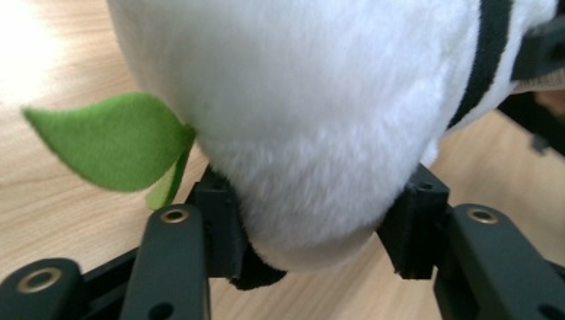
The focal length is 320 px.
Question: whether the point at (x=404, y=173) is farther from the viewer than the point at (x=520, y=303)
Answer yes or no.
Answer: yes

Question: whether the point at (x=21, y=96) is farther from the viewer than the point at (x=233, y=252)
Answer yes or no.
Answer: yes

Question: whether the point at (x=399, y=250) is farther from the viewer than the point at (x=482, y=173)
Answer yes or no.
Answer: no

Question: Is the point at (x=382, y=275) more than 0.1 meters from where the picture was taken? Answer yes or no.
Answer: yes

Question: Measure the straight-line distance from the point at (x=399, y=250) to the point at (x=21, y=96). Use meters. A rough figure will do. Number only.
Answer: 0.24

